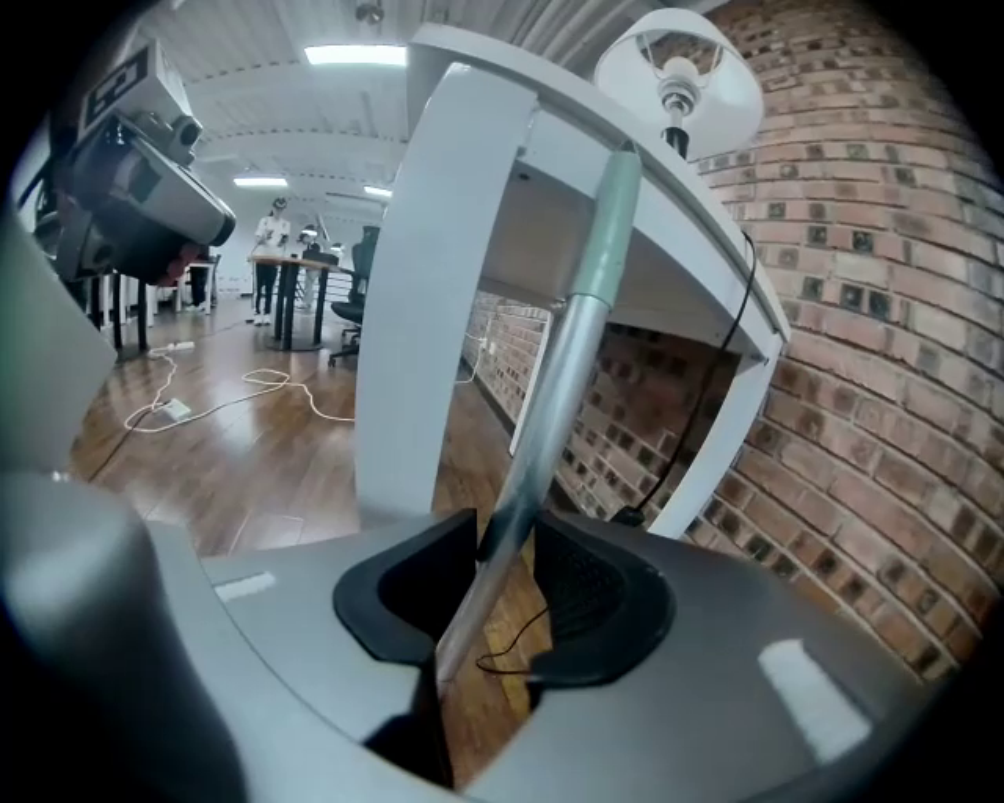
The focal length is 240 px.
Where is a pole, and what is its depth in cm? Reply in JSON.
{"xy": [567, 369], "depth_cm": 9.2}
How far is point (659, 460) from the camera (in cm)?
51.8
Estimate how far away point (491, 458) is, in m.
1.055
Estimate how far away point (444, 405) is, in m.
0.121
